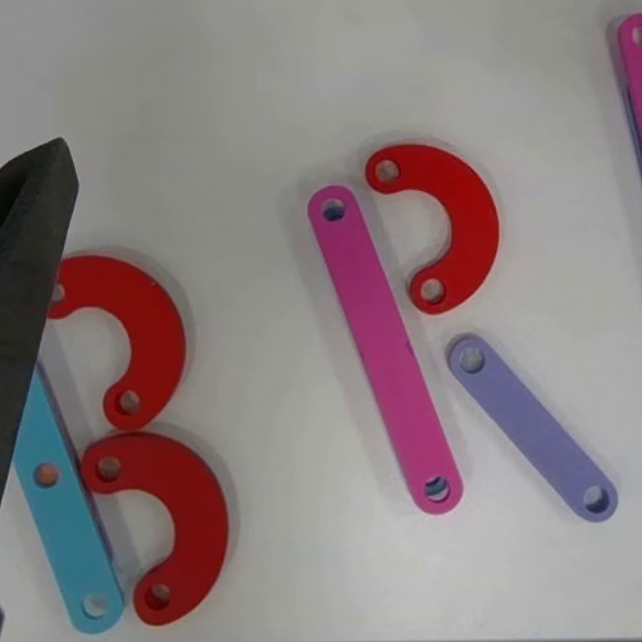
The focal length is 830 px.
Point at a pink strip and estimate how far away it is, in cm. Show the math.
Pixel: (431, 477)
Opposite edges: (326, 187), (445, 512)
Size in pixels = √((445 − 326)² + (512 − 187)²) = 346 px
True size ≈ 13.1 cm
Depth = focal length × true size ÷ size in pixels = 830 × 13.1 ÷ 346 = 31.4 cm
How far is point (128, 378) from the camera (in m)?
0.313
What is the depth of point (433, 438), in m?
0.312
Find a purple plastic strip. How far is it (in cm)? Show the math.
Pixel: (556, 458)
Opposite edges: (454, 341), (609, 515)
Size in pixels = √((609 − 454)² + (515 − 341)²) = 233 px
True size ≈ 9.0 cm
Depth = focal length × true size ÷ size in pixels = 830 × 9.0 ÷ 233 = 32.1 cm
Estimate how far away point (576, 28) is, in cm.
34.5
